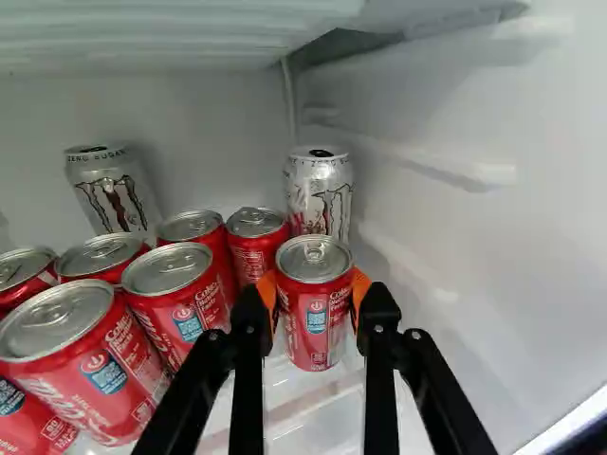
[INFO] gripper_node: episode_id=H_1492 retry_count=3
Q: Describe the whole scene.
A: A gripper with black fingers and orange tips reaches into a white, fridge-like compartment. Several red soda cans stand together on the left, with two tall silver and white cans behind them. One red can is between the gripper's fingertips, and the right side of the compartment is mostly empty.
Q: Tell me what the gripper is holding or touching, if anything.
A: The gripper's orange-tipped fingers are on either side of a small red soda can.
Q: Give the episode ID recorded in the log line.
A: H_1492
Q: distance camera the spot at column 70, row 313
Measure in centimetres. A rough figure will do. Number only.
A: 12
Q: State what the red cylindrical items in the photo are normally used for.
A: Holding a drink
